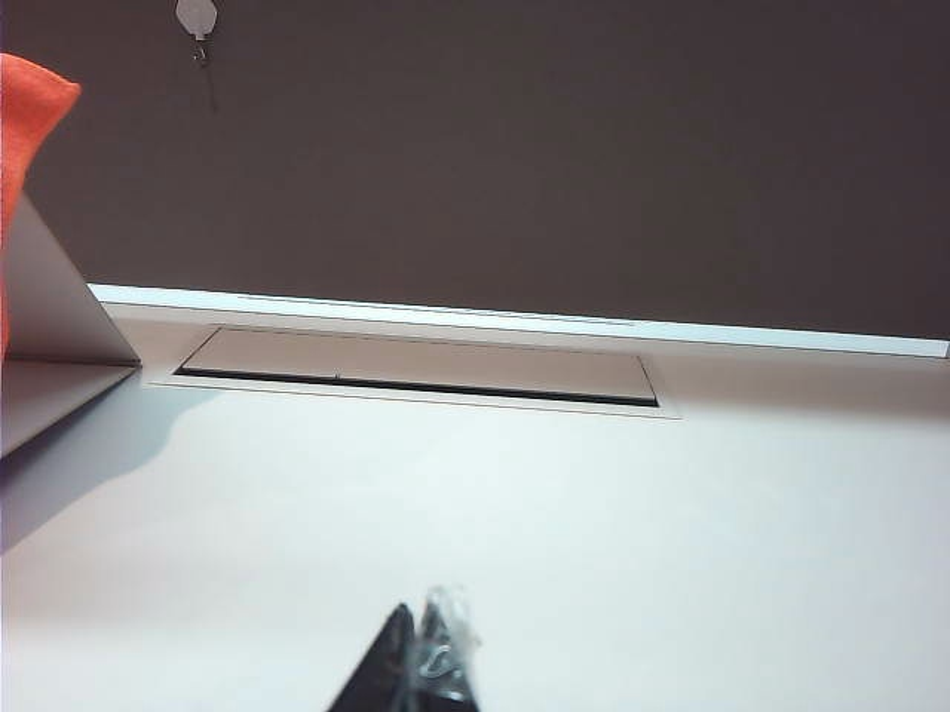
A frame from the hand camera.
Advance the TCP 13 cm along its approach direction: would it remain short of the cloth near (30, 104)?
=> Yes
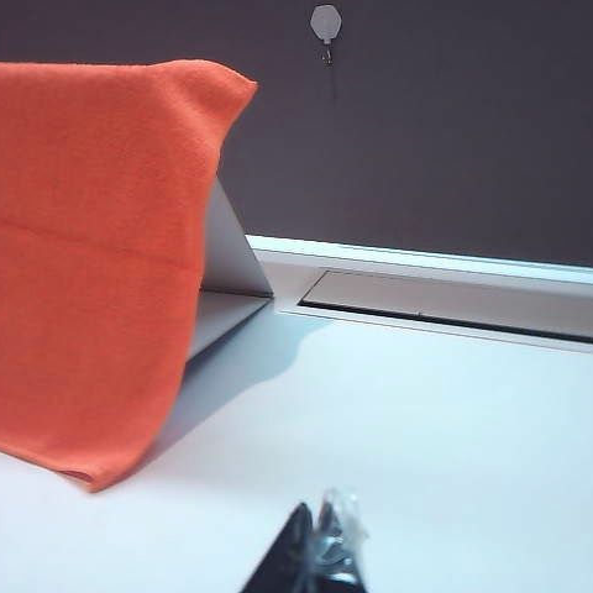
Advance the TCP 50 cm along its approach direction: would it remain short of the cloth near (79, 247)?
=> No
